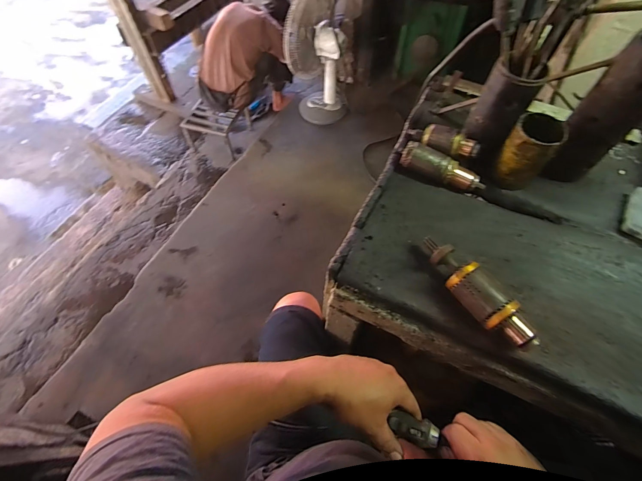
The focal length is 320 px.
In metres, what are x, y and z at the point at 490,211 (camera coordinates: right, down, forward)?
(0.308, -0.054, 0.582)

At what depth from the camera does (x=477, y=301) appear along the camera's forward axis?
0.450 metres

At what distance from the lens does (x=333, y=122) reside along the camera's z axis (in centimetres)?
199.6

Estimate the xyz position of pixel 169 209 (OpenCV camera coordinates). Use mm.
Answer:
(-919, -187, 1942)

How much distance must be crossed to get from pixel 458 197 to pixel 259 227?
3.727 ft

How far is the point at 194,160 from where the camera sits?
2.160 m

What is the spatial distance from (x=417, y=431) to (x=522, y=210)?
1.439 feet

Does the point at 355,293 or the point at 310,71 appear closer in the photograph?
the point at 355,293

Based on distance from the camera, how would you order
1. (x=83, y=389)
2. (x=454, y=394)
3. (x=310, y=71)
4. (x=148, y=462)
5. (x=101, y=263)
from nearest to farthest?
(x=148, y=462) < (x=454, y=394) < (x=83, y=389) < (x=101, y=263) < (x=310, y=71)

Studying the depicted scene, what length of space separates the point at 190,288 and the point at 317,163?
940 millimetres

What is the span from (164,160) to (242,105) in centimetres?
64.5

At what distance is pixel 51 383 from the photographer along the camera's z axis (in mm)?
1161

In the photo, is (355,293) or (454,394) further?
(454,394)

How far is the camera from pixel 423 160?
1.916ft

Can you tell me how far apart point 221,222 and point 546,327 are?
138.3 cm

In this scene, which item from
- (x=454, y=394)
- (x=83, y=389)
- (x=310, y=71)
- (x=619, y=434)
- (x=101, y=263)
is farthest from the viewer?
(x=310, y=71)

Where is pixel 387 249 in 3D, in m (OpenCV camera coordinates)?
(0.113, 0.016, 0.544)

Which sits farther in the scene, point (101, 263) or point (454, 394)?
point (101, 263)

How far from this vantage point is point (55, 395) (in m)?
1.145

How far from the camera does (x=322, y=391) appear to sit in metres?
0.388

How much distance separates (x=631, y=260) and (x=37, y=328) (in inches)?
84.81

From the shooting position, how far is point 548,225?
57.0 cm

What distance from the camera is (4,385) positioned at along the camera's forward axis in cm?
136.6
